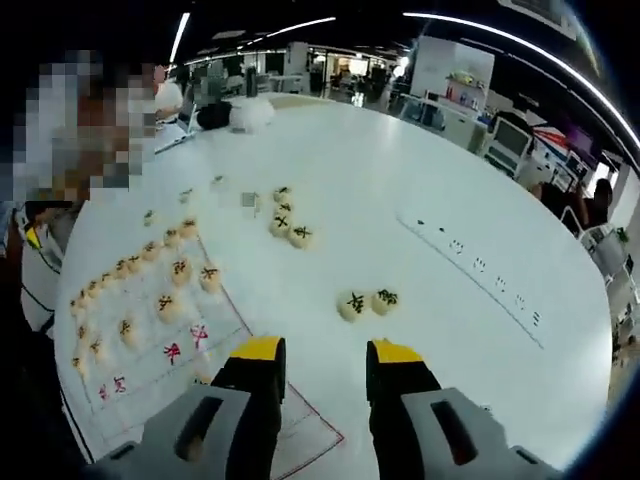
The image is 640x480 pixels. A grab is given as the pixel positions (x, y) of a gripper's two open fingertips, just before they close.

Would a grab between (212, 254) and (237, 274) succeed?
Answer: No

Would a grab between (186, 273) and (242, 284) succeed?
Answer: No

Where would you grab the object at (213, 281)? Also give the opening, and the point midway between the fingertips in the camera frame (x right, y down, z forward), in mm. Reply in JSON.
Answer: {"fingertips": [[196, 274], [228, 283]], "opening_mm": 41, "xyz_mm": [-114, 37, 187]}

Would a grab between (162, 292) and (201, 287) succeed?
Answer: No

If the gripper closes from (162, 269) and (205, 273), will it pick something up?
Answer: No

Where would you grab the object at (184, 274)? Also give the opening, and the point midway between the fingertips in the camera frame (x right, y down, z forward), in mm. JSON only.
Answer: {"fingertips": [[167, 273], [199, 270]], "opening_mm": 44, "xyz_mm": [-153, 33, 188]}

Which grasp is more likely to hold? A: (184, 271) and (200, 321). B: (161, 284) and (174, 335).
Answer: B

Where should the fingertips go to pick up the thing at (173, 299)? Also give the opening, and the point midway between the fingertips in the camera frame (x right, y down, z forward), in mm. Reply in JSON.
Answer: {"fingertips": [[162, 293], [175, 321]], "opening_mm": 40, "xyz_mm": [-154, 64, 158]}

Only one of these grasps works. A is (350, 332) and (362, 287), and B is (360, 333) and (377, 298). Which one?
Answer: A

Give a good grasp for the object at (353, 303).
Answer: [[343, 333], [361, 285]]

